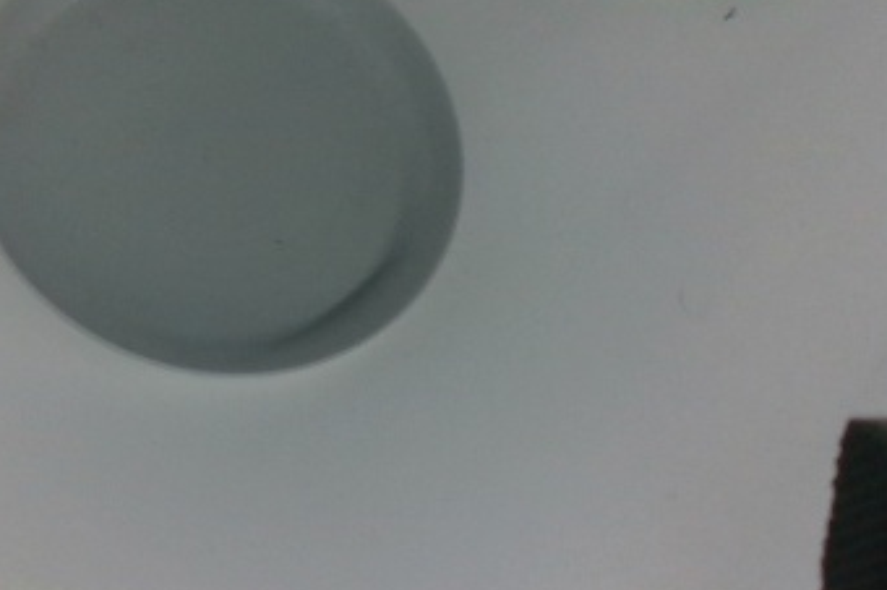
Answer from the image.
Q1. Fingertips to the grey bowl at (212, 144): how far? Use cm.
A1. 34.0 cm away.

